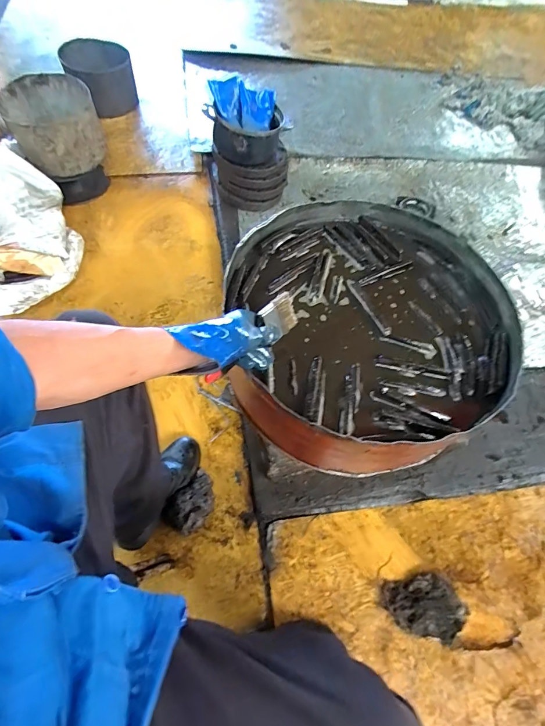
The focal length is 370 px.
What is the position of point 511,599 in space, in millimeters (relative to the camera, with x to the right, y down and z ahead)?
(555, 551, 869)

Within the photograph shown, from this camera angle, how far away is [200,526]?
0.852 metres

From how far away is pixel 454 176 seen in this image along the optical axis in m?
1.517

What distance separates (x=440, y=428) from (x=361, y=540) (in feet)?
1.382

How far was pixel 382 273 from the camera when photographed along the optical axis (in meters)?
0.823

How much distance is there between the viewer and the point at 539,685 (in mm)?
799

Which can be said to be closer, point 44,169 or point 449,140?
point 44,169

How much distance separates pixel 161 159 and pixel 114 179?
8.11 inches

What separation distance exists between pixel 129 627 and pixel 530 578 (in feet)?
3.079

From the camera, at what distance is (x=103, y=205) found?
4.281ft

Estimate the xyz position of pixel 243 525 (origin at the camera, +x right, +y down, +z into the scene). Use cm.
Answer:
(-7.0, 38.9, 89.4)

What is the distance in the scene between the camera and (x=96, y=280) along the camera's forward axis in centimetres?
121.4

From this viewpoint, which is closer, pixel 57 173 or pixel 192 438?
pixel 192 438

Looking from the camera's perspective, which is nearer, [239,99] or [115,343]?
[115,343]

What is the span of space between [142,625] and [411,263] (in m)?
0.797

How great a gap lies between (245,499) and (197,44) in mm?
2090

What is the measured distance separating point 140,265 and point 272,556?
97.2cm

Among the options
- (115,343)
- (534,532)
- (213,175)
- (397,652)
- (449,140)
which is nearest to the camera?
(115,343)

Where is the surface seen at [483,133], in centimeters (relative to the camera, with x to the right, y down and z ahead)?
(98.3, -107.2, 174.3)

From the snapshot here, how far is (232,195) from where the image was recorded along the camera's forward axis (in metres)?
1.331

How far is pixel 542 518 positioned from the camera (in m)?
0.955

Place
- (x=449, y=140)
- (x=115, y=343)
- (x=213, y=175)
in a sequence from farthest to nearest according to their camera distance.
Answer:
(x=449, y=140)
(x=213, y=175)
(x=115, y=343)

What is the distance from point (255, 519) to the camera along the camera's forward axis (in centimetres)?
89.8
